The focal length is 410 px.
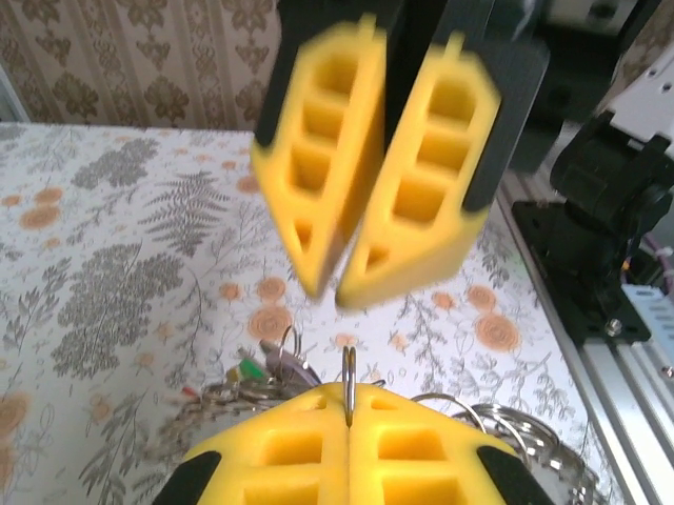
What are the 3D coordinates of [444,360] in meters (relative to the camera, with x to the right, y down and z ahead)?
(0.088, 0.090, 0.345)

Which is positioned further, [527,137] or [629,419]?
[629,419]

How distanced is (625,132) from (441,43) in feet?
1.00

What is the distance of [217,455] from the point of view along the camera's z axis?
6.4cm

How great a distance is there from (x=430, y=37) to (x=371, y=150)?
3.6 centimetres

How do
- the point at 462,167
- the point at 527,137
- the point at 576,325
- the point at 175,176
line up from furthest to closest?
1. the point at 175,176
2. the point at 576,325
3. the point at 527,137
4. the point at 462,167

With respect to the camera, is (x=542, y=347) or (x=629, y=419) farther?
(x=542, y=347)

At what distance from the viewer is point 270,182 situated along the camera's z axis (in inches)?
3.87

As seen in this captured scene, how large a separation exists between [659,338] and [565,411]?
0.14 m

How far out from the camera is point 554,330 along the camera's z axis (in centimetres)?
37.2

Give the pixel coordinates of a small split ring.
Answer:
(349, 369)

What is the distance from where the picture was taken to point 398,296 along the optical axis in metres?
0.10

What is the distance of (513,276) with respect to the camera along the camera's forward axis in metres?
0.42

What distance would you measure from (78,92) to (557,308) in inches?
28.64

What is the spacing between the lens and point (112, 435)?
11.40 inches

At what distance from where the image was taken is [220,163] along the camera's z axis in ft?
1.80

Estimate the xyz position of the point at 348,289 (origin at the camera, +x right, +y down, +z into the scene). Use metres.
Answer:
(0.002, 0.008, 0.094)

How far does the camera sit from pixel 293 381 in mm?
317
